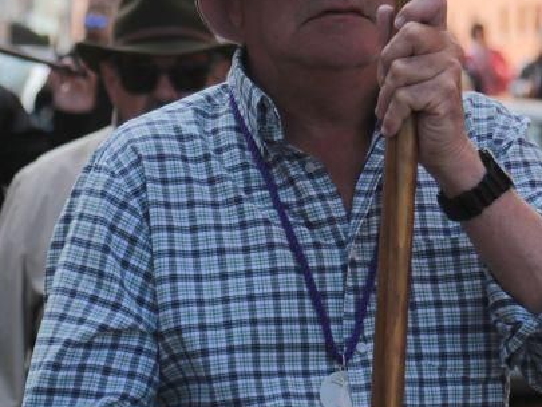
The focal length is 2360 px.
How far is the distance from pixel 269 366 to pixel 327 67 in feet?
1.28

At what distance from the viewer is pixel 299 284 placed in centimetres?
285

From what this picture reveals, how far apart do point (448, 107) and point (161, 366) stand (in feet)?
1.63

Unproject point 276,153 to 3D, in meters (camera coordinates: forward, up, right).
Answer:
(2.95, 0.06, 0.01)

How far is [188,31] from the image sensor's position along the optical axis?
18.2ft

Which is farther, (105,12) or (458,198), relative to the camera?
(105,12)

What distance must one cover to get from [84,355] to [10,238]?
207 cm

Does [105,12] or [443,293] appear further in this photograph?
[105,12]

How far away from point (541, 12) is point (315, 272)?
26.4 metres

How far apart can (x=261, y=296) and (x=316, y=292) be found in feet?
0.22

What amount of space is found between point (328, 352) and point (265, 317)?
86 mm

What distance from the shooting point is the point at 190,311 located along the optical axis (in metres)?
2.83

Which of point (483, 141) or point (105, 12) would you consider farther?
point (105, 12)

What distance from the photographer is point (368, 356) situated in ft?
9.29

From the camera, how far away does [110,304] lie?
111 inches

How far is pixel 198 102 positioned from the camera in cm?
307

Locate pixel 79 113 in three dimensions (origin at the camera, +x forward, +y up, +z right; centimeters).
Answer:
(693, 26, -56)

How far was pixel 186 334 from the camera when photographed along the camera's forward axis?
2.82 metres

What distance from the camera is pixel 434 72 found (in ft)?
8.56

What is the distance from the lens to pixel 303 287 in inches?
112

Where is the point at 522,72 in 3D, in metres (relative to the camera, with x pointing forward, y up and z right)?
(21.41, 1.19, 2.29)
